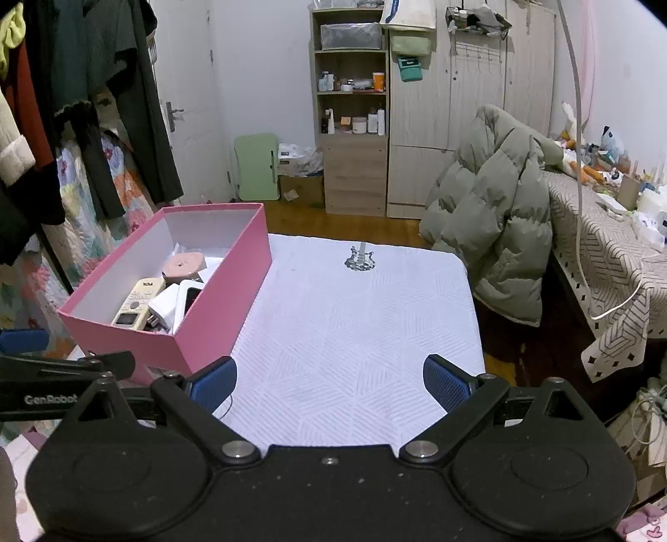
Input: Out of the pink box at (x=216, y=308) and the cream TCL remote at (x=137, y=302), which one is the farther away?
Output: The cream TCL remote sits farther back.
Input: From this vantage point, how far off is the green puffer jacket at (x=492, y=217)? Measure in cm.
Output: Roughly 80.5 centimeters.
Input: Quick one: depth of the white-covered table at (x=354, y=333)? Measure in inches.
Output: Maybe 15.4 inches.
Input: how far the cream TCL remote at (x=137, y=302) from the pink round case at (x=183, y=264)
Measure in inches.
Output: Roughly 4.3 inches.
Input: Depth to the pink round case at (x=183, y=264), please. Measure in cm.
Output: About 47.9 centimeters from the camera.
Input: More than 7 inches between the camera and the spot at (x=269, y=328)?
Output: yes
